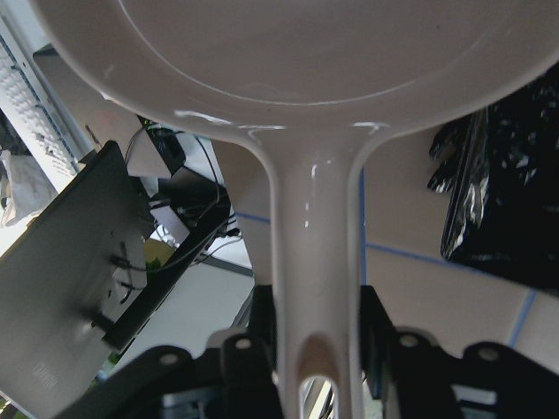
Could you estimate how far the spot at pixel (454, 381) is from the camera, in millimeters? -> Approx. 82 millimeters
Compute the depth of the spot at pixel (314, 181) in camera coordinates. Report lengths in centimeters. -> Approx. 15 centimeters
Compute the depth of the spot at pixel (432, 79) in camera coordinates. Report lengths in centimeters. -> Approx. 18 centimeters
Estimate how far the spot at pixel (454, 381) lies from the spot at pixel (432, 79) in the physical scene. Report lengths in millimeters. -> Approx. 139 millimeters
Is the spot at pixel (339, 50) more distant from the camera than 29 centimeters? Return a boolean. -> False
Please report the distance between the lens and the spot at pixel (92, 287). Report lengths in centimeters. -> Approx. 100 centimeters
